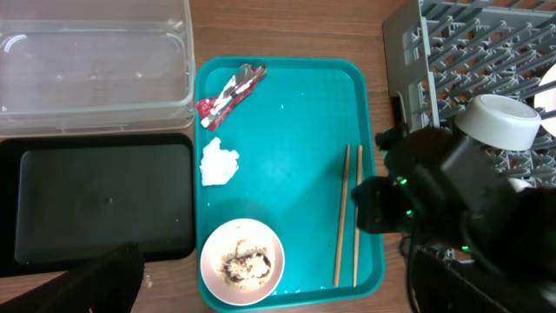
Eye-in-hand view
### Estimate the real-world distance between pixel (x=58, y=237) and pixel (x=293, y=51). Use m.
about 0.486 m

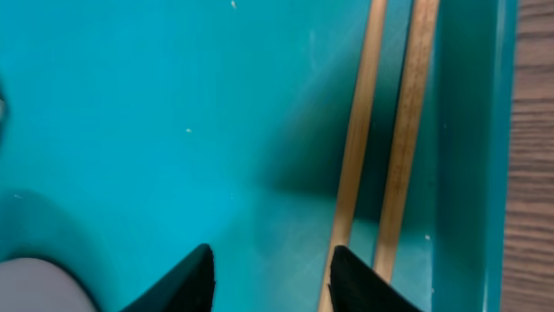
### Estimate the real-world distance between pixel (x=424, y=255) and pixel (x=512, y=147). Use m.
about 0.047 m

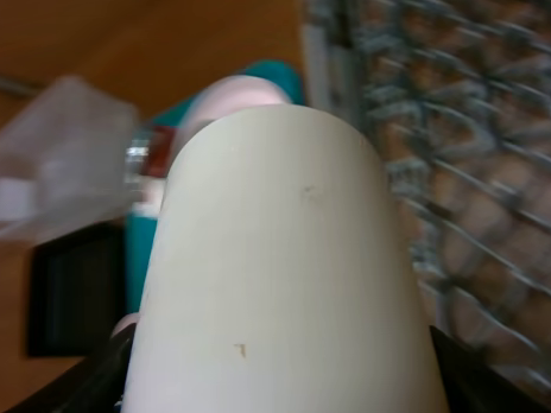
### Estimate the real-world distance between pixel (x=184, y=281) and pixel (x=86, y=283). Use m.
about 0.666 m

